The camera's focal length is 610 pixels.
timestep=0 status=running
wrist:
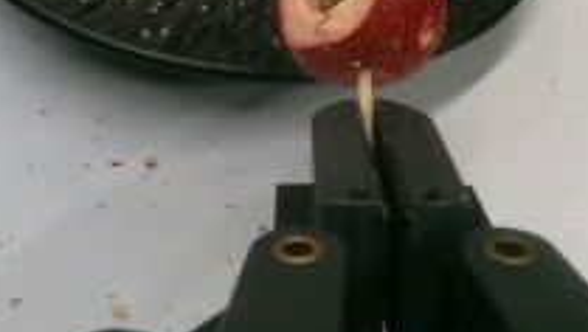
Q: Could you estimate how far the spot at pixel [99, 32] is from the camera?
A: Somewhere near 5.9 inches.
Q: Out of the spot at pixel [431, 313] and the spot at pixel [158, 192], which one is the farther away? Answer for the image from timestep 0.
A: the spot at pixel [158, 192]
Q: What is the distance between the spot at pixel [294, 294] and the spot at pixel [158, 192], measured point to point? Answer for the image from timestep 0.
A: About 3.8 inches apart.
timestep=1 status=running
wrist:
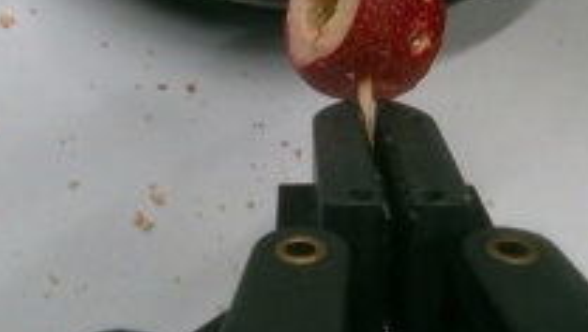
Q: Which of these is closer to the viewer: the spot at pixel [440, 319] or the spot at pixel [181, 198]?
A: the spot at pixel [440, 319]
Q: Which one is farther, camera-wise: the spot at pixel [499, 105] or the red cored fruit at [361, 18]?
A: My answer is the spot at pixel [499, 105].
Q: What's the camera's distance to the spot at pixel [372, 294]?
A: It's about 3.1 inches away.
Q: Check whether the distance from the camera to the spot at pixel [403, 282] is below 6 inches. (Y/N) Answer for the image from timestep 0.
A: Y
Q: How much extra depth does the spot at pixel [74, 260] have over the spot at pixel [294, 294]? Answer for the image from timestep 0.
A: It's 3.1 inches farther away.
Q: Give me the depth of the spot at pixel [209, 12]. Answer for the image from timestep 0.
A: I'd say 6.7 inches.
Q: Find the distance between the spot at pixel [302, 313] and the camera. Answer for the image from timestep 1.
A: Estimated at 2.4 inches.
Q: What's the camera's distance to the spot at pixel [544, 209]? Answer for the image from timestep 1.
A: 6.7 inches, roughly.
